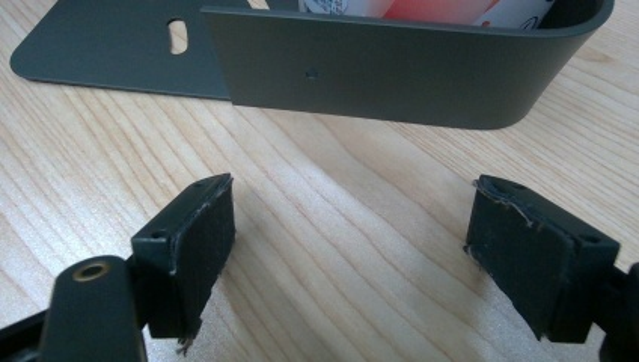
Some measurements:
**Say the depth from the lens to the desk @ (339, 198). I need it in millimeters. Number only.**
110

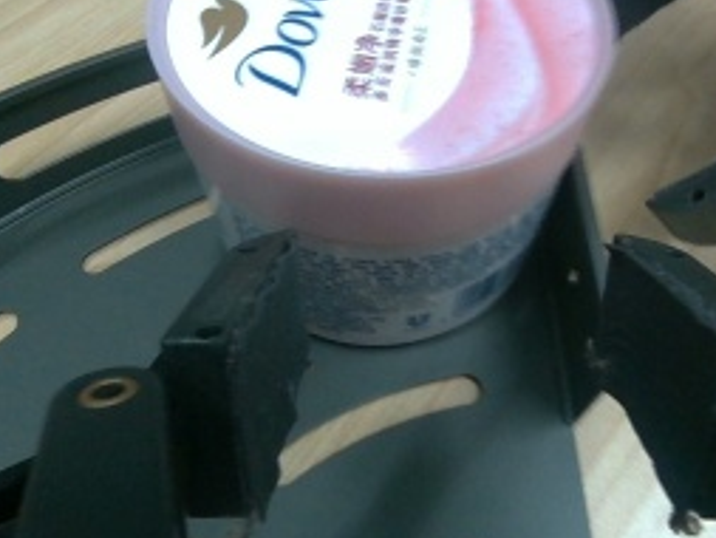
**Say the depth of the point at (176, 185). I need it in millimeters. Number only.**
192

